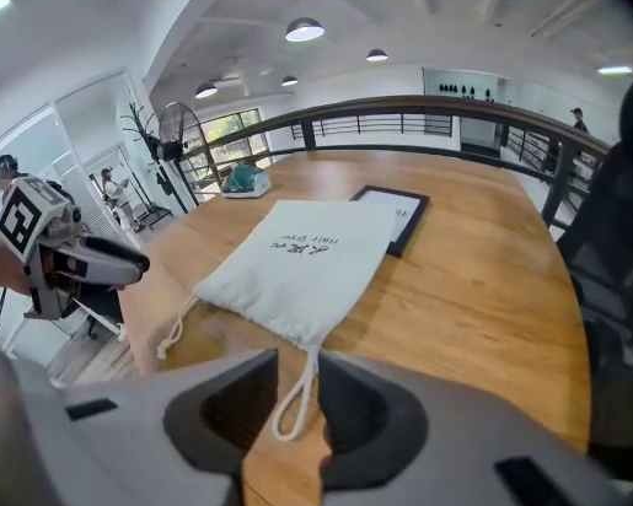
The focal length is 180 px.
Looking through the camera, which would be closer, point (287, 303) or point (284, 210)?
point (287, 303)

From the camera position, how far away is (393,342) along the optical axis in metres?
0.18

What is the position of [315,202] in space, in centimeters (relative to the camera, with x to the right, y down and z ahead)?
(-0.2, -10.7, 38.3)

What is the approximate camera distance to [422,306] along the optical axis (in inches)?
7.97

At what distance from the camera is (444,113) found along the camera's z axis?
599 millimetres

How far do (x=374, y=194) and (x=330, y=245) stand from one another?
211mm

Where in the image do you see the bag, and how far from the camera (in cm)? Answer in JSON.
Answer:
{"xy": [298, 260], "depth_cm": 25.5}

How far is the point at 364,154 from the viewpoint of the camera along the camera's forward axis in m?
0.73

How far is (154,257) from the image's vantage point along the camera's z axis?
15.44 inches

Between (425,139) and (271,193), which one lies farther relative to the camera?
(425,139)

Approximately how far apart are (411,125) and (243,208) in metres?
6.79

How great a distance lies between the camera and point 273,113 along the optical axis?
20.889ft

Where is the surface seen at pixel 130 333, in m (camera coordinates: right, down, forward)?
(-0.319, 0.138, 0.214)

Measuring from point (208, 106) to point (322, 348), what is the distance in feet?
21.65

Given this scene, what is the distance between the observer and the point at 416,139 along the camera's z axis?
499.7 cm

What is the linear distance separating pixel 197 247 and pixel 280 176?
42.0cm

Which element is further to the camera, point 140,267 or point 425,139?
point 425,139

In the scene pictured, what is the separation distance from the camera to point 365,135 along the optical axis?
5897 mm
